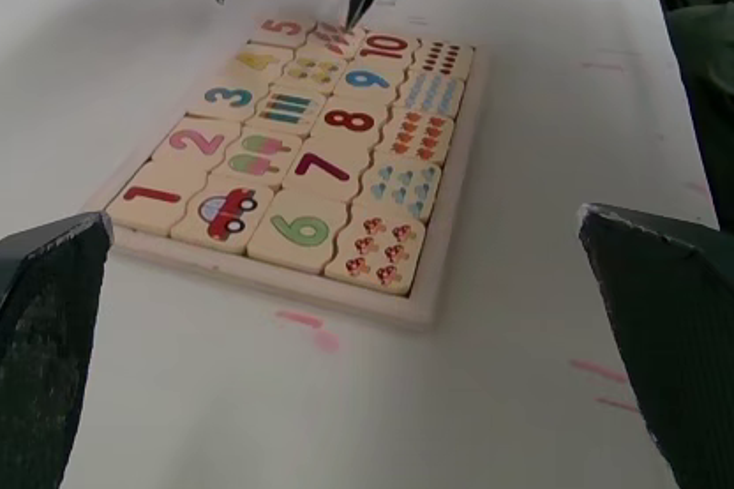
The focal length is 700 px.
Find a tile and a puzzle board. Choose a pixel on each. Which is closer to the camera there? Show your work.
Tile: pixel (295, 235), depth ≈ 23.9 cm
Puzzle board: pixel (304, 177), depth ≈ 26.7 cm
Compare the depths: 23.9 < 26.7
Answer: tile
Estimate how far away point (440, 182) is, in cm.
26.7
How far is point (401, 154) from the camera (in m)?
0.280
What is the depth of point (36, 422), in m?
0.071
